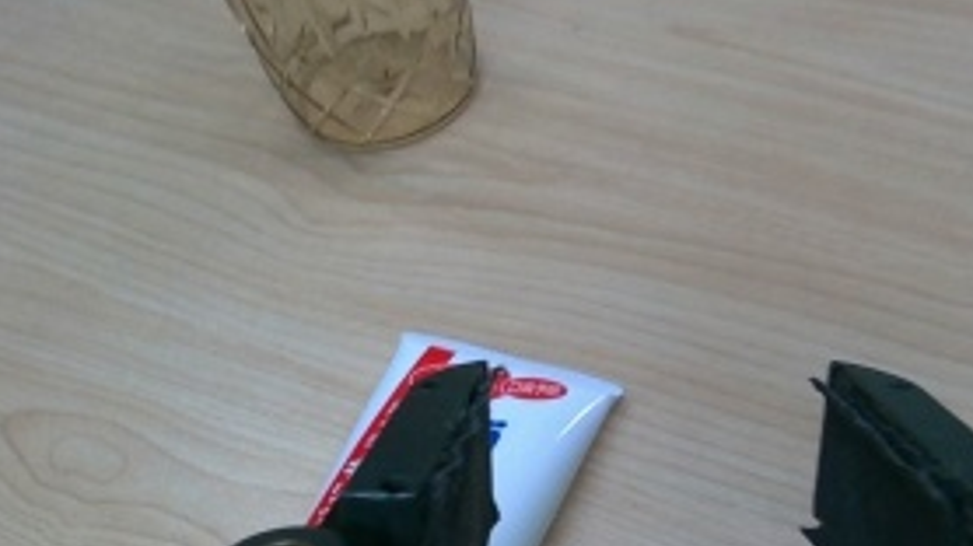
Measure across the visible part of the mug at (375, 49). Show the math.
Physical size ~ 6.9 cm
Opposite edges: (257, 49), (474, 49)
Size in the image = 474 - 257 = 217 px
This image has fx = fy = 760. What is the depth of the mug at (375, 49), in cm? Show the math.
Depth = focal length * physical size / size in the image = 760 * 6.9 / 217 = 24.2 cm
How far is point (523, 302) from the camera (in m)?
0.223
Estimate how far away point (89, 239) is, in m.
0.252
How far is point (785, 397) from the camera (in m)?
0.199
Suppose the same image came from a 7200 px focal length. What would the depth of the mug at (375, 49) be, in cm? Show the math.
Depth = focal length * physical size / size in the image = 7200 * 6.9 / 217 = 228.9 cm
